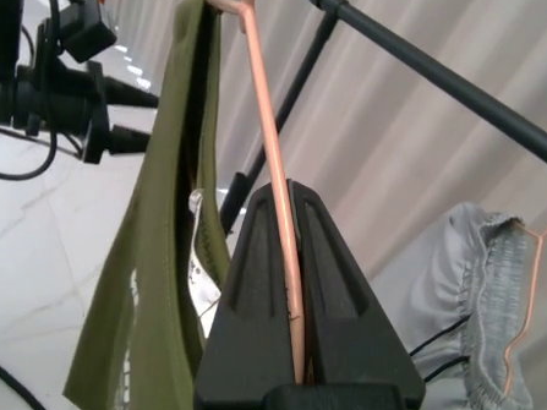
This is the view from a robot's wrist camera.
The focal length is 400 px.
**Question:** What's the camera's distance to the surface at (61, 256)? Use a full sentence.
**Answer:** The distance between the camera and the surface at (61, 256) comes out to 52.9 inches.

**Question:** Can you measure the surface at (454, 55) to the surface at (392, 275)? Use a full sentence.
**Answer:** The straight-line distance between the surface at (454, 55) and the surface at (392, 275) is 28.5 inches.

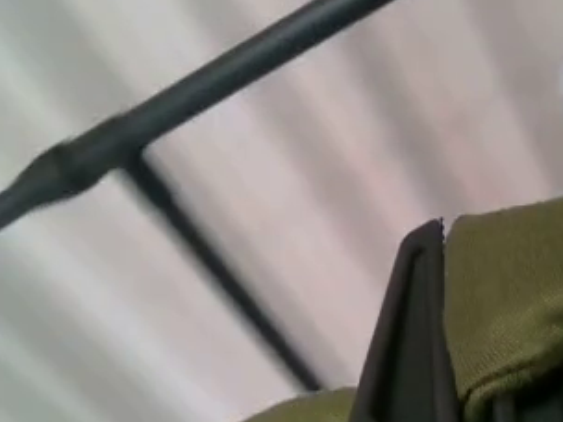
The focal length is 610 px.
**Question:** What's the camera's distance to the surface at (62, 30)? Use a full sentence.
**Answer:** The distance between the camera and the surface at (62, 30) comes out to 39.7 inches.

**Question:** Can you measure the surface at (62, 30) to the surface at (326, 337)? Use a full sentence.
**Answer:** The straight-line distance between the surface at (62, 30) and the surface at (326, 337) is 28.3 inches.

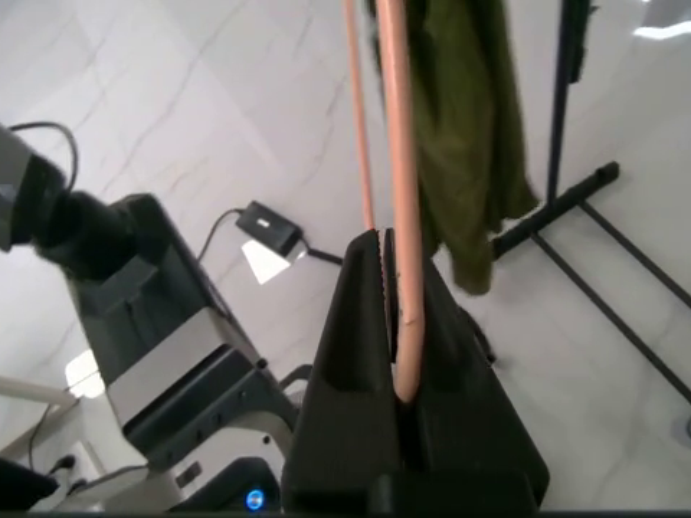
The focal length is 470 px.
**Question:** What's the camera's distance to the surface at (166, 453)? Use a full sentence.
**Answer:** The distance between the camera and the surface at (166, 453) comes out to 17.8 inches.

**Question:** Can you measure the surface at (166, 453) to the surface at (618, 20)? Use a full sentence.
**Answer:** The straight-line distance between the surface at (166, 453) and the surface at (618, 20) is 61.3 inches.

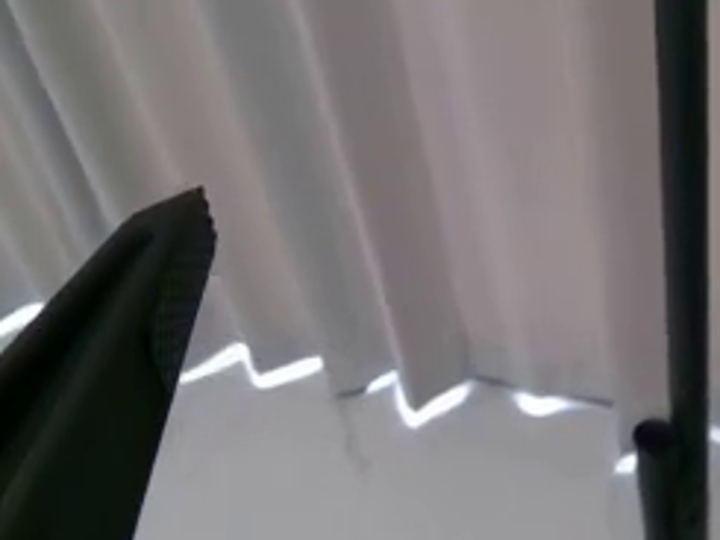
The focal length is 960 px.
**Question:** What's the camera's distance to the surface at (301, 441)? Use a full sentence.
**Answer:** The distance between the camera and the surface at (301, 441) comes out to 63.4 inches.

**Question:** Can you measure the surface at (512, 162) to the surface at (301, 441)? Use a full sentence.
**Answer:** The straight-line distance between the surface at (512, 162) and the surface at (301, 441) is 25.1 inches.

